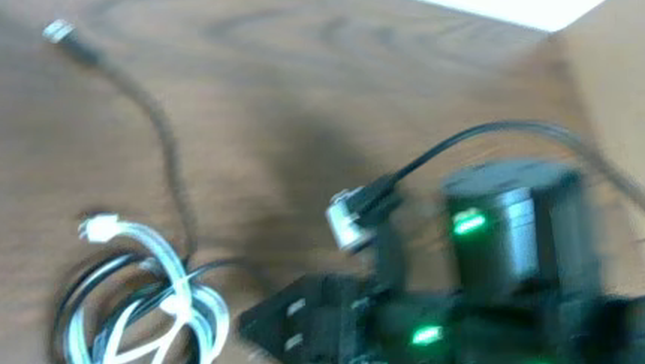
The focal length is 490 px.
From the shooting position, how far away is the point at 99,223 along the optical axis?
1.176ft

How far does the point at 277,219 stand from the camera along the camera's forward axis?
0.441 m

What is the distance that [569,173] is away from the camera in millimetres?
217

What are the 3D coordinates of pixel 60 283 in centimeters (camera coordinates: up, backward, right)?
(-6.9, -33.3, -17.7)

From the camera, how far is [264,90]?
48.7 centimetres

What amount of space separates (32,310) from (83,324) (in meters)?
0.032

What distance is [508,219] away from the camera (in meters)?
0.213

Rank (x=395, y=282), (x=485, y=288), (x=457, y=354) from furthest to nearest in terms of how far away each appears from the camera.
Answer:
1. (x=395, y=282)
2. (x=457, y=354)
3. (x=485, y=288)

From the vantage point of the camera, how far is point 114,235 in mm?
362

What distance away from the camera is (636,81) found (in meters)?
0.787

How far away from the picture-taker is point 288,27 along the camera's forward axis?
53.6 centimetres

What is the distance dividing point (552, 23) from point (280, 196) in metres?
0.681

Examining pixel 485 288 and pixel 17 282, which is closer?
pixel 485 288

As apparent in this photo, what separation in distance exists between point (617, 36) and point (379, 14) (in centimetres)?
46.0

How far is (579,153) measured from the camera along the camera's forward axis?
791 millimetres

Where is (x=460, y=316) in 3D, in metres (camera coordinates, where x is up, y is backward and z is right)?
(-0.073, -0.256, 0.075)

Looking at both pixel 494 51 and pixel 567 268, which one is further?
pixel 494 51

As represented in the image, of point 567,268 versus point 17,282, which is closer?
point 567,268

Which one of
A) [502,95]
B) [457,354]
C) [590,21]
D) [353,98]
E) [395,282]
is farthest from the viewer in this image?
[590,21]

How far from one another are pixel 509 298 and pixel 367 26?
18.07 inches

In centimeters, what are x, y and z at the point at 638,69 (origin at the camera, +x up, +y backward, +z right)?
(18.4, -78.4, 51.9)

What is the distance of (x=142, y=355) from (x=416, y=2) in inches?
22.42

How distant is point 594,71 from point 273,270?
721mm
